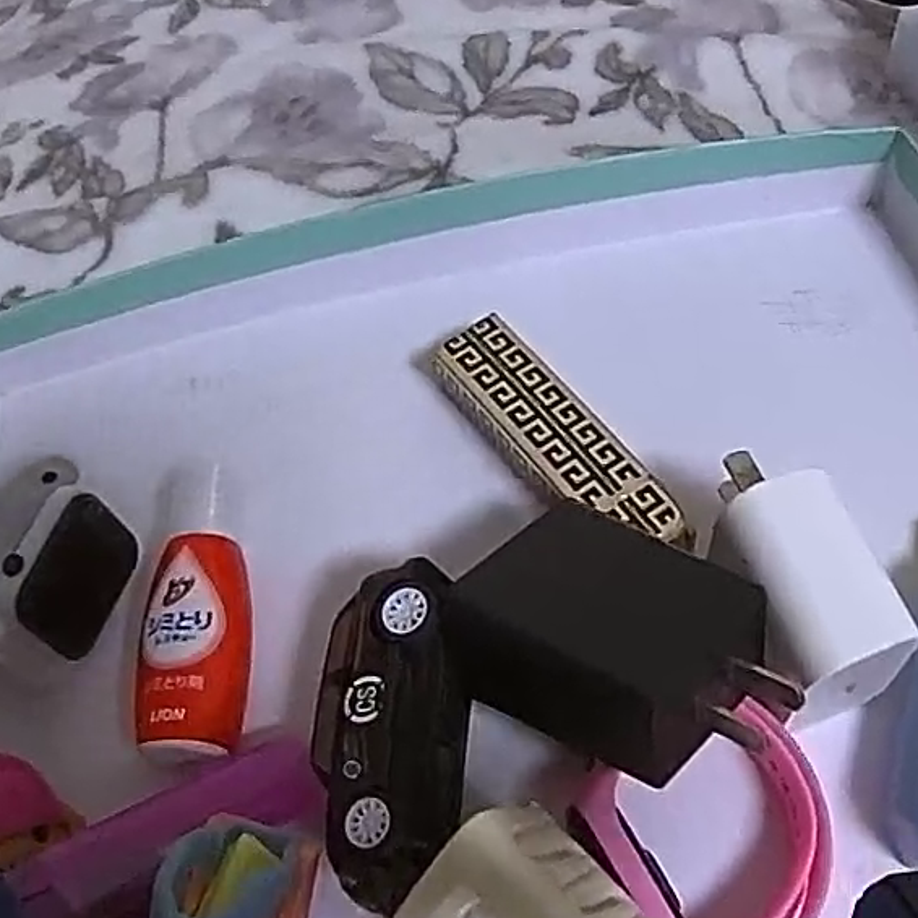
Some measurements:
The physical width of the red glue bottle at [197, 630] comes out to 2.5 cm.
From the viewpoint of this photo, the red glue bottle at [197, 630] is 22.1 cm away.
